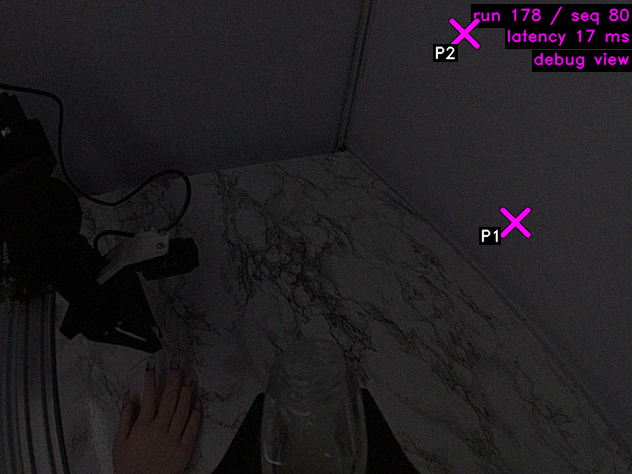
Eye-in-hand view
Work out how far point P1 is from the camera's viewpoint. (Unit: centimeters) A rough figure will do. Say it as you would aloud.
fifty-two centimetres
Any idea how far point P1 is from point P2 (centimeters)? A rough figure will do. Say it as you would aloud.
thirty-six centimetres
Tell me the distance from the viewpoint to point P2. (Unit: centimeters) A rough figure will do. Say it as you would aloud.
fifty-one centimetres
